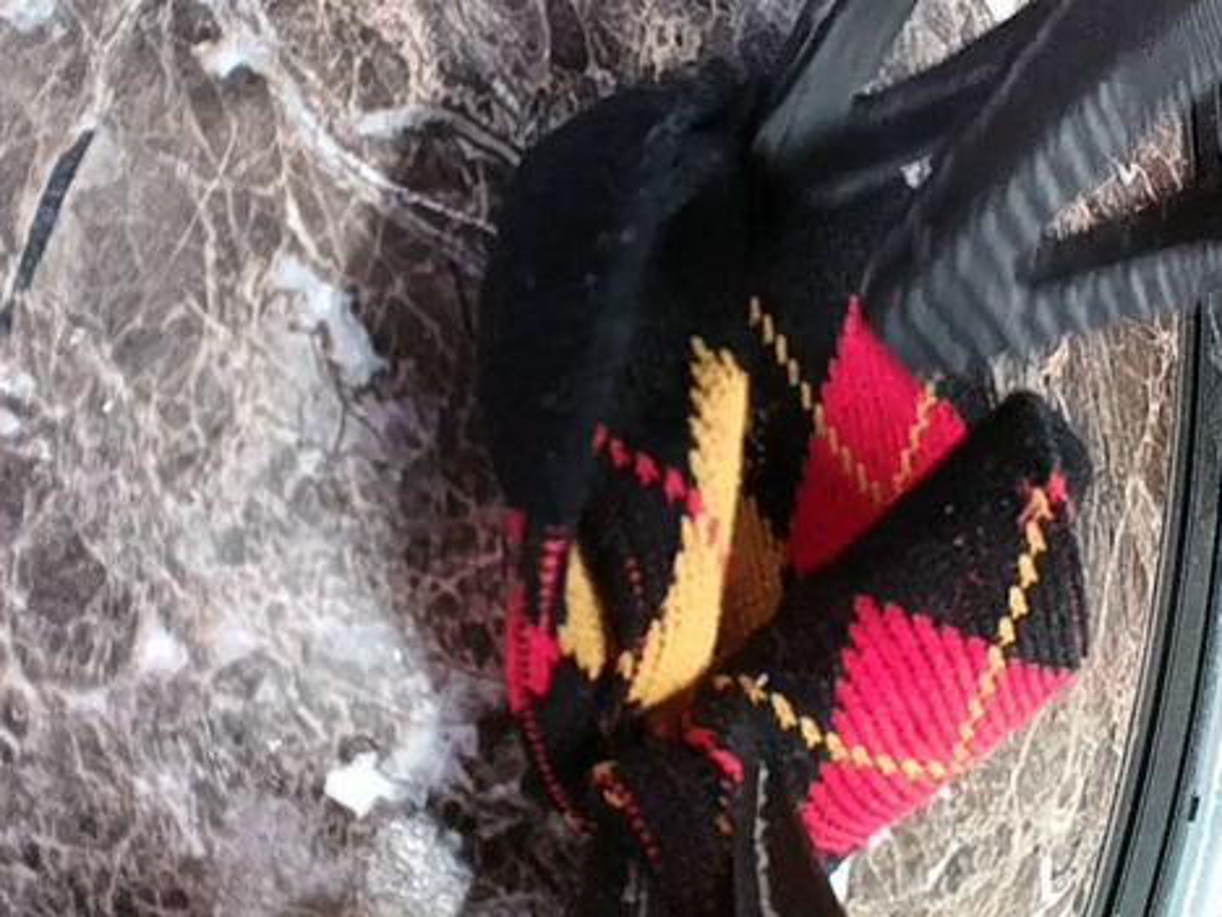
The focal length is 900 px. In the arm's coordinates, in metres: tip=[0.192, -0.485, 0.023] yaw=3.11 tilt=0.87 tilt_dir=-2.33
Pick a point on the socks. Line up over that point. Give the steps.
Socks: pixel (912, 623)
Going straight down, the gripper lands at: (643, 790)
Error right in the image ≈ 0.015 m
Error up in the image ≈ 0.022 m
Image right, in the arm's axes = (cos(yaw), sin(yaw)) = (cos(3.11), sin(3.11)) = (-1.000, 0.032)
Image up, in the arm's axes = (-sin(yaw), cos(yaw)) = (-0.032, -1.000)
Move = error right × image right + error up × image up = 0.015 × (-1.000, 0.032) + 0.022 × (-0.032, -1.000) = (-0.016, -0.022) m
Target = tip + move = (0.192, -0.485) + (-0.016, -0.022) = (0.176, -0.507) m
Distance to move = √((-0.016)² + (-0.022)²) = 0.027 m
Lined up before moving (within 0.02 m)? 0.027 ≥ 0.02, so no
